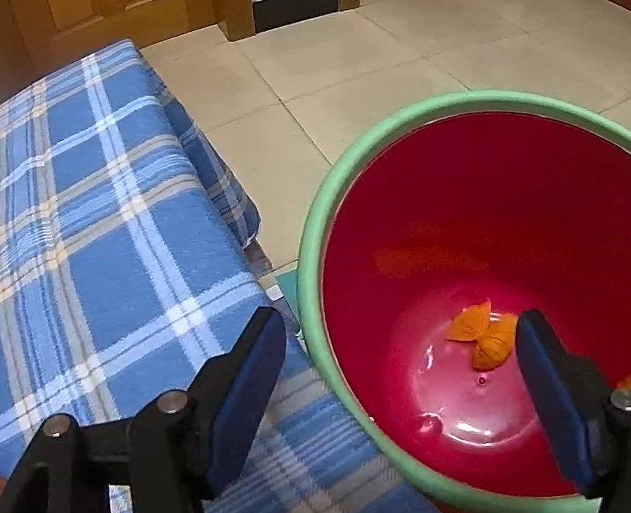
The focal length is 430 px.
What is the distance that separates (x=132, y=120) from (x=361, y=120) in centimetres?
93.6

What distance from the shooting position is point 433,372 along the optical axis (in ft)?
1.30

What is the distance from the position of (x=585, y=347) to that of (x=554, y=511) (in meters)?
0.25

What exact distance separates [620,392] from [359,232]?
199mm

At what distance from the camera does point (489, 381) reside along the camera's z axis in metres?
0.38

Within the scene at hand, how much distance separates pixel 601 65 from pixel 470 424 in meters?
1.48

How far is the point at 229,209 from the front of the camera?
47.0 centimetres

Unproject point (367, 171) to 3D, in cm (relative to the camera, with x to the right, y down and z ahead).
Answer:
(2.9, -4.7, 23.6)

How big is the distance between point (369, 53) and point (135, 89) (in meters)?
1.21

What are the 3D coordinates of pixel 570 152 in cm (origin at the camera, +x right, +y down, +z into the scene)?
(16.7, -6.7, 24.5)

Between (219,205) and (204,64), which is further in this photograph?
(204,64)

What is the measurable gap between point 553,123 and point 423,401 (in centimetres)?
26.6

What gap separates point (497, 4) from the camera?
1.52m

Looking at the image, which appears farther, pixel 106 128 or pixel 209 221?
pixel 106 128

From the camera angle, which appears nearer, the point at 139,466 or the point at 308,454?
the point at 139,466

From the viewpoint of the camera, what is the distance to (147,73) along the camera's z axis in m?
0.28

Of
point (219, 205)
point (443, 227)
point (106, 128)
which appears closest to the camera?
point (106, 128)

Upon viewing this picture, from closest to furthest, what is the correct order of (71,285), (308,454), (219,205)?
(308,454), (71,285), (219,205)

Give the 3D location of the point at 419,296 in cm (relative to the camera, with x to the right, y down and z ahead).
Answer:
(9.7, 3.9, 40.1)

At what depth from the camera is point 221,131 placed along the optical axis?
112.8 centimetres

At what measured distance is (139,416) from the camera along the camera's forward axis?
78 mm

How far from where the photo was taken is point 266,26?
143.2cm

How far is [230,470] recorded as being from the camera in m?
0.08
